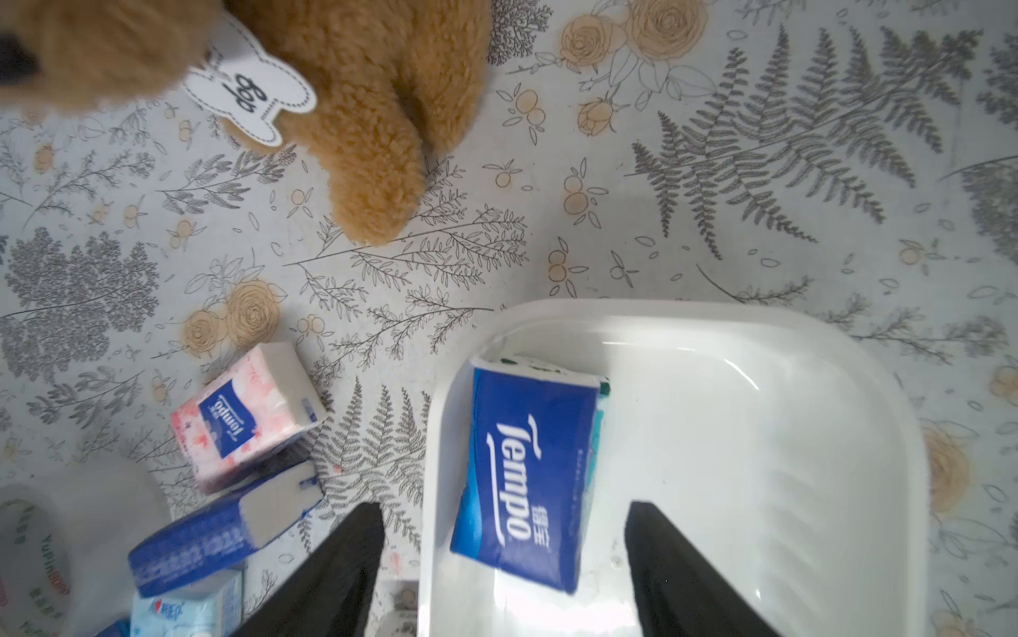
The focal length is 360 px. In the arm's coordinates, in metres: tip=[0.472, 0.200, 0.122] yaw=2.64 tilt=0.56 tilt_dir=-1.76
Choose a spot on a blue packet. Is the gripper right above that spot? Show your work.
Blue packet: at (538, 405)
Where the gripper would land: (525, 472)
Offset right in the image ≈ 0.005 m
Offset up in the image ≈ 0.022 m
Image right, in the arm's axes = (cos(yaw), sin(yaw)) = (cos(2.64), sin(2.64)) = (-0.877, 0.481)
Image up, in the arm's axes = (-sin(yaw), cos(yaw)) = (-0.481, -0.877)
Move = offset right × image right + offset up × image up = 0.005 × (-0.877, 0.481) + 0.022 × (-0.481, -0.877) = (-0.015, -0.017) m
Goal = tip + move = (0.472, 0.200) + (-0.015, -0.017) = (0.457, 0.183) m
Length of the move = √((-0.015)² + (-0.017)²) = 0.023 m
Lined up (within 0.02 m)? 0.023 ≥ 0.02, so no
